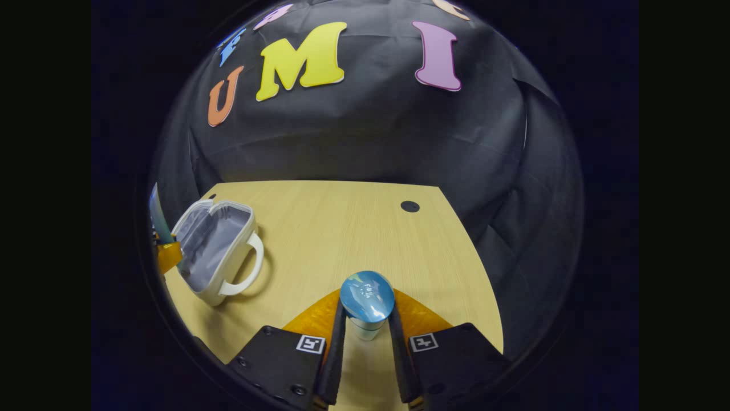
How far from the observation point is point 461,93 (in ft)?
1.209

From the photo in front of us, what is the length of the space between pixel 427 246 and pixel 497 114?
565mm

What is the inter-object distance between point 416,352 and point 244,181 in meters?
0.796

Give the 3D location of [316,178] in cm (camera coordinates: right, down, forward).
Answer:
(-15.8, -18.1, 65.0)

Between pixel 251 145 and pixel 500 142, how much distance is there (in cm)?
91.3

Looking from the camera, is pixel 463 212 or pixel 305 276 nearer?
pixel 305 276

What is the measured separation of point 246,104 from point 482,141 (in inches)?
33.20

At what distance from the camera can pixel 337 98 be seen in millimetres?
424

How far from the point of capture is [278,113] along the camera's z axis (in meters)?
0.472

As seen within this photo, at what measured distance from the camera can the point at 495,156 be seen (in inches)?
20.03

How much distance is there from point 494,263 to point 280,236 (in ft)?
3.107

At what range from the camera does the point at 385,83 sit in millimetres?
373

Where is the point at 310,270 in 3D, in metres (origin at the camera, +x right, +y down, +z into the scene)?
(-0.092, 0.099, 0.324)

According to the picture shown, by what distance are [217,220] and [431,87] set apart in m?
0.706

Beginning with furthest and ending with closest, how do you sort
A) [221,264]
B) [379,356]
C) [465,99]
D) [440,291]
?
[465,99] → [440,291] → [221,264] → [379,356]

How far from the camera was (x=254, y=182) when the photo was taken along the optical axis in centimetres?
62.3

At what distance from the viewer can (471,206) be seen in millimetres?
688

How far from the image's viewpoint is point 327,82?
38.7 cm

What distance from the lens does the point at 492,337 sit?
198mm

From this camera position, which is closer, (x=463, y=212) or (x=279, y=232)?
(x=279, y=232)

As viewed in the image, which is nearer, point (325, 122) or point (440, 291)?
point (440, 291)

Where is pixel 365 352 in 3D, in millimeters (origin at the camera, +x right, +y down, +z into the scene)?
(6, 203, 199)

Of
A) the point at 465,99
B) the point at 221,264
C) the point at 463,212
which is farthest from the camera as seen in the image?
the point at 463,212
